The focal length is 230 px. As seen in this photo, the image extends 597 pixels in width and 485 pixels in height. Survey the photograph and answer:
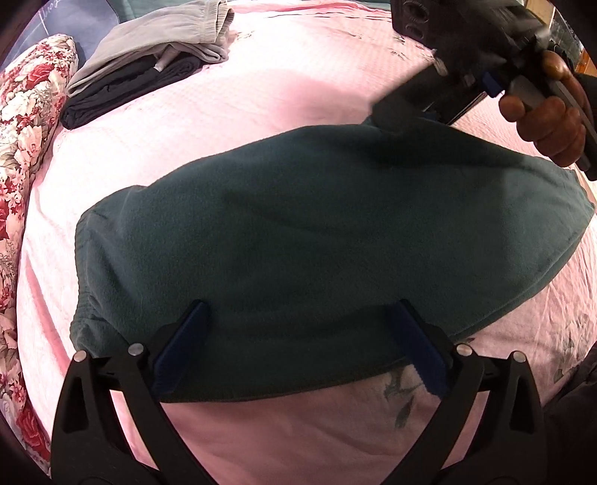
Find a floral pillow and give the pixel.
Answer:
(21, 131)

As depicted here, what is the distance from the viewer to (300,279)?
0.108 meters

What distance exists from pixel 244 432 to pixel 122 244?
117 mm

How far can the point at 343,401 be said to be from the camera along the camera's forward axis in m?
0.092

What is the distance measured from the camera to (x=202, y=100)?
0.181m

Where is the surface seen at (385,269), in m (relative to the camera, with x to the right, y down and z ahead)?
(0.046, 0.017, 0.113)

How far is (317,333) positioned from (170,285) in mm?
73

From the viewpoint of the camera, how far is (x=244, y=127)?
0.165 m

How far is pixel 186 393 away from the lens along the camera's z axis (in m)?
0.079

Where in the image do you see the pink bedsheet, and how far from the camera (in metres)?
(279, 93), 0.183 metres

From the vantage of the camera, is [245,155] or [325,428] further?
[245,155]

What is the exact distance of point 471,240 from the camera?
0.119 m

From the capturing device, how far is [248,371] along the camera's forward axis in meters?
0.088

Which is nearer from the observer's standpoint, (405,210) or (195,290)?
(195,290)

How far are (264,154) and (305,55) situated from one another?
0.196m

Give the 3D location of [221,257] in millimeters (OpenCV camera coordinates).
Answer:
(-37, 9, 106)

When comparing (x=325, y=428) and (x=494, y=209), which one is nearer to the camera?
(x=325, y=428)

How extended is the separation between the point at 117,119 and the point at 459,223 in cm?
34.6

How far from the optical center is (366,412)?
0.290 ft
